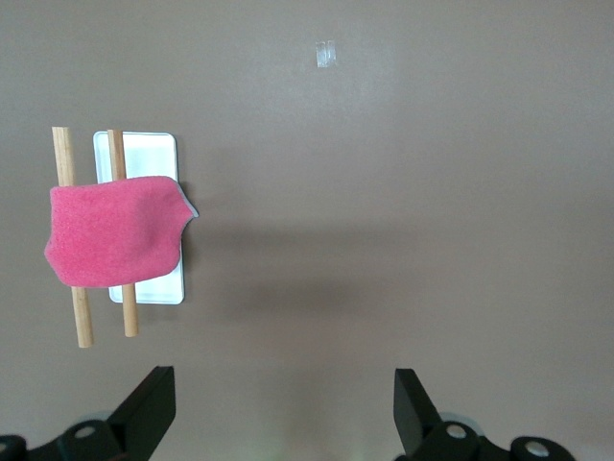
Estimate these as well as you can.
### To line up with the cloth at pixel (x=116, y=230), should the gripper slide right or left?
left

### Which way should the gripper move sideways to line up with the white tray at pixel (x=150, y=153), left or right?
left

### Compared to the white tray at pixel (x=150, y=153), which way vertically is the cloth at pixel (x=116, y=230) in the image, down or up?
down

